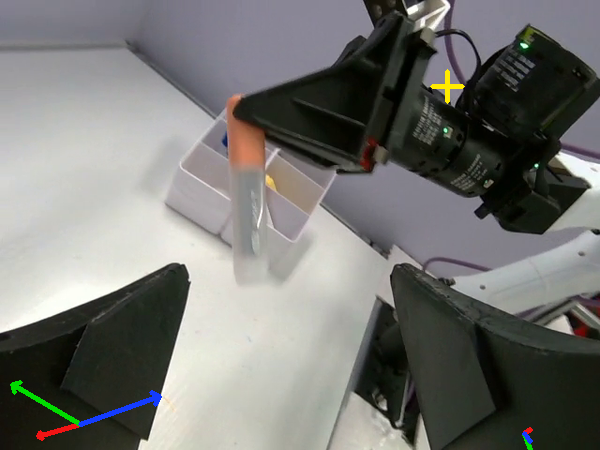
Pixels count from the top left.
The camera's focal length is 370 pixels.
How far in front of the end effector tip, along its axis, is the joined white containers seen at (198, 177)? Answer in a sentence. I'd say 11.9 inches.
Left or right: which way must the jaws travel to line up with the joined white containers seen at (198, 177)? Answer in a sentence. The answer is left.
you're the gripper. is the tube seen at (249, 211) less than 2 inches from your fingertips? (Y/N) N.
